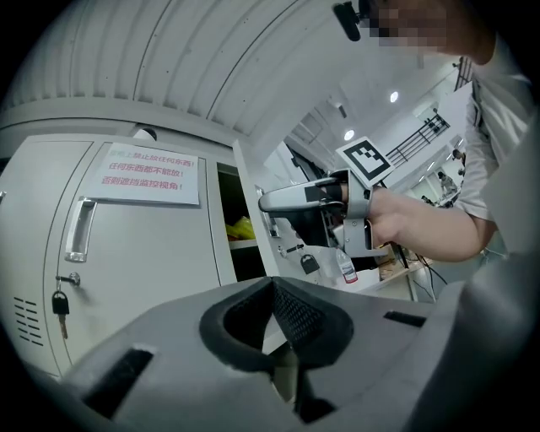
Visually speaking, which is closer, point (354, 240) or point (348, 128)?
point (354, 240)

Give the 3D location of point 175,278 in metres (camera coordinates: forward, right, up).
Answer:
(0.150, -0.139, -0.093)

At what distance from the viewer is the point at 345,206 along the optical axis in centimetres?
15.4

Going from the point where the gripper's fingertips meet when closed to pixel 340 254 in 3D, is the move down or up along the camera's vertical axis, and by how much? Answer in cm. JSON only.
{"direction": "down", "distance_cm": 14.0}

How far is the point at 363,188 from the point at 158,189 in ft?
1.061

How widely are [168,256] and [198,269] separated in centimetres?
5.2

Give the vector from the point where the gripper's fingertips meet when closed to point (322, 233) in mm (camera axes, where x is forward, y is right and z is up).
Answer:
(87, 78, 24)

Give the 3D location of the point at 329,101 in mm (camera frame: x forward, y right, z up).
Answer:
(2964, 1847, 3531)

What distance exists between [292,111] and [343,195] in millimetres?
1232

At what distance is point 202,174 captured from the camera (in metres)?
0.274

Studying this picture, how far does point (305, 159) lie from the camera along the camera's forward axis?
4.607m

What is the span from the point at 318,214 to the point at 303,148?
185.66 inches

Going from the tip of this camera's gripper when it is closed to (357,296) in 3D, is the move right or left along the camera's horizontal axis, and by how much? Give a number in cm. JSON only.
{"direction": "right", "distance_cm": 4.4}

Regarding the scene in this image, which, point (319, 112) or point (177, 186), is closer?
point (177, 186)

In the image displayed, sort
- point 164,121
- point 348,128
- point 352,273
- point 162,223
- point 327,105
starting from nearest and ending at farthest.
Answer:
1. point 162,223
2. point 352,273
3. point 164,121
4. point 327,105
5. point 348,128

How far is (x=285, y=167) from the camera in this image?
1833 millimetres

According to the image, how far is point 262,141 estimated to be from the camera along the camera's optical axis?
1.186 meters

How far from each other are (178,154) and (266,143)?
114.6cm

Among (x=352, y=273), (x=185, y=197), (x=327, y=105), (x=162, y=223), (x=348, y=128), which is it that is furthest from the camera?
(x=348, y=128)

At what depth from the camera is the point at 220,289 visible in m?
0.076

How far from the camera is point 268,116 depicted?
3.520 feet

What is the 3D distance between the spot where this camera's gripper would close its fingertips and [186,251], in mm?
158

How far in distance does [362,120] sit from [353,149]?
6189mm

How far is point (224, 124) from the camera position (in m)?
1.125

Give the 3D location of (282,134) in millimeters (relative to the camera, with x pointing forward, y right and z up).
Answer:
(1165, 124, 817)

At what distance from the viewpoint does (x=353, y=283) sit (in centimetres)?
50.8
